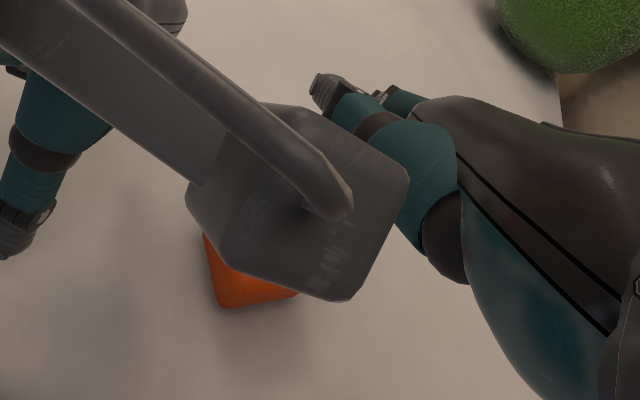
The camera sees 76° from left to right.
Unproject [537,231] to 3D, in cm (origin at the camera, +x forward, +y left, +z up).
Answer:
(6.4, -3.4, -0.5)

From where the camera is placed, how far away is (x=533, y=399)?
360 mm

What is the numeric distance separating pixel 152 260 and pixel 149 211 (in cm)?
3.3

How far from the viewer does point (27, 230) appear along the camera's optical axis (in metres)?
0.163

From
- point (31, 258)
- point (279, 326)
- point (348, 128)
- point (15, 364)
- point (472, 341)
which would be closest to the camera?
point (348, 128)

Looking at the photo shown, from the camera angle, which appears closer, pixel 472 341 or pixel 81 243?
pixel 81 243

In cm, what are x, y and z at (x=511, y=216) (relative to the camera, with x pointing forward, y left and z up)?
(6.9, -3.2, -0.3)

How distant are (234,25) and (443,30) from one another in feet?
1.382

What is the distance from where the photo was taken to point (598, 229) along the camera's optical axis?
57 millimetres

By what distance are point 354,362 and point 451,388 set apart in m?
0.091

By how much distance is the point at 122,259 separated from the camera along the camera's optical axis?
23.9cm

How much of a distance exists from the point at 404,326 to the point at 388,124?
9.65 inches

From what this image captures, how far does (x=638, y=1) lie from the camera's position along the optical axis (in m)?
0.637

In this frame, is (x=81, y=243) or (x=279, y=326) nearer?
(x=81, y=243)

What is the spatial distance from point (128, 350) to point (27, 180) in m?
0.111

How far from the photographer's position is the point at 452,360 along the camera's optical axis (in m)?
0.334

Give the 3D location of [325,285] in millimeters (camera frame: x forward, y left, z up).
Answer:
(44, -1, -9)

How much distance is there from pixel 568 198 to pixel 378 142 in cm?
5.8

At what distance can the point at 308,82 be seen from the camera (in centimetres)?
41.8

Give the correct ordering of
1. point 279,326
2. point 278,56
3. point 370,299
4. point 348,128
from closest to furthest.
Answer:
1. point 348,128
2. point 279,326
3. point 370,299
4. point 278,56

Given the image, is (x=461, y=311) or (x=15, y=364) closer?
(x=15, y=364)

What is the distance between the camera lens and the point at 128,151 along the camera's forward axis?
0.275m

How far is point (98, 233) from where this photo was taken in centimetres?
23.9
